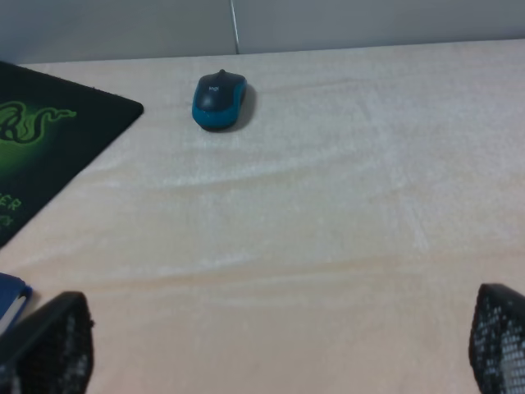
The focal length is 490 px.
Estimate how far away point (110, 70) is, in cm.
67.2
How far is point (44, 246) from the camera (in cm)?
47.0
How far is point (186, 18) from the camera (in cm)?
64.2
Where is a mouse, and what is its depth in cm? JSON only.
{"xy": [221, 90], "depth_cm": 55.2}
